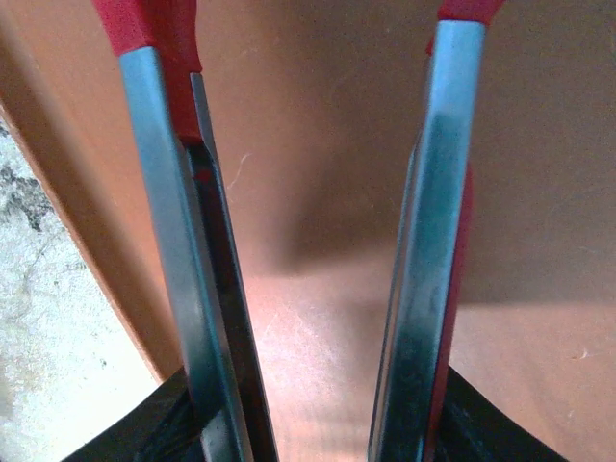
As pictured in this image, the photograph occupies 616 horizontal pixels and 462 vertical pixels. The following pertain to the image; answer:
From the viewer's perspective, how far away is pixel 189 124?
0.06 m

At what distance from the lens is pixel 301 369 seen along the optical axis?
122 mm

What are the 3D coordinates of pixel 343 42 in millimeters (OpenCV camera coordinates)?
(9, -45, 92)

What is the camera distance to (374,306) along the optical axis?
0.360ft

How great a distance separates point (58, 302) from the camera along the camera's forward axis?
144 mm

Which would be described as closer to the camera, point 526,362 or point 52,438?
point 526,362

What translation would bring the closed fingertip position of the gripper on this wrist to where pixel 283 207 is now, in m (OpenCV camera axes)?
(-0.008, -0.039, 0.012)

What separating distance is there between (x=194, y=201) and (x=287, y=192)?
0.155 feet

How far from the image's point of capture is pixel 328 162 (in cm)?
10.1

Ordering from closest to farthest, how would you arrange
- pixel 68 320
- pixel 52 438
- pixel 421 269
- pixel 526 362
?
pixel 421 269 → pixel 526 362 → pixel 68 320 → pixel 52 438

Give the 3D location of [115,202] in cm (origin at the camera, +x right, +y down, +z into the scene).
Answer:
(-6.2, -0.8, 12.0)

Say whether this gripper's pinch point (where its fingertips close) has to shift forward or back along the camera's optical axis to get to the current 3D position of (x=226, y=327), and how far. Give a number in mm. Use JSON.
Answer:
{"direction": "back", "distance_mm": 27}

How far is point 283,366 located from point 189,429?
2.20 inches

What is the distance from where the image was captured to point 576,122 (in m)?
0.09

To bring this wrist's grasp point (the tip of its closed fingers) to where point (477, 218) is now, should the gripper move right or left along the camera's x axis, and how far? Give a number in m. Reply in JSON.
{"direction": "right", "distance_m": 0.042}

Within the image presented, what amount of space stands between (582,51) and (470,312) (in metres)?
0.07

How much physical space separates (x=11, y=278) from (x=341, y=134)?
0.461 feet

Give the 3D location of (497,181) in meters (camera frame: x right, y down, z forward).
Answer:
(0.047, -0.012, 0.093)

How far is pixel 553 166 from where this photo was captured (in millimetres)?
89

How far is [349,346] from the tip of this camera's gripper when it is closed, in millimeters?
23

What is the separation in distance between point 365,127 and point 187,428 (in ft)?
0.26

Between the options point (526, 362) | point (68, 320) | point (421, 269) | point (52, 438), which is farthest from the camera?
point (52, 438)

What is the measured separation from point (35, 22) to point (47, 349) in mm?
121

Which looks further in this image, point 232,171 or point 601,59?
point 232,171

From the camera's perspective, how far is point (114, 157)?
0.378 feet

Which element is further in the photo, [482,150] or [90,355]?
[90,355]

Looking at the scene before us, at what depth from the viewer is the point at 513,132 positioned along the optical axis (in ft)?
0.29
